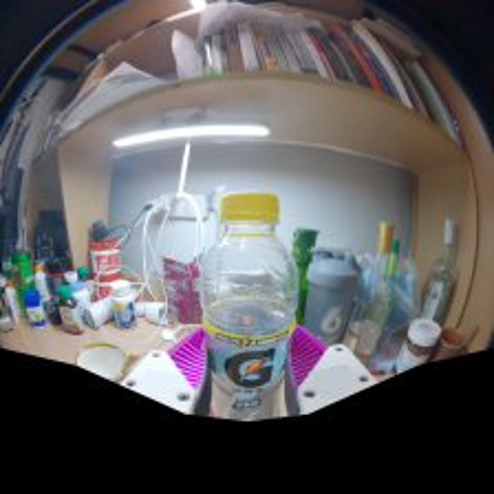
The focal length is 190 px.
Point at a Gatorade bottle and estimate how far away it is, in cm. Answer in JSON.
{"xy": [250, 281], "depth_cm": 8.7}
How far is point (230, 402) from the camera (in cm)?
9.5
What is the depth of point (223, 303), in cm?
9.0
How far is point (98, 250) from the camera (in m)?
0.420
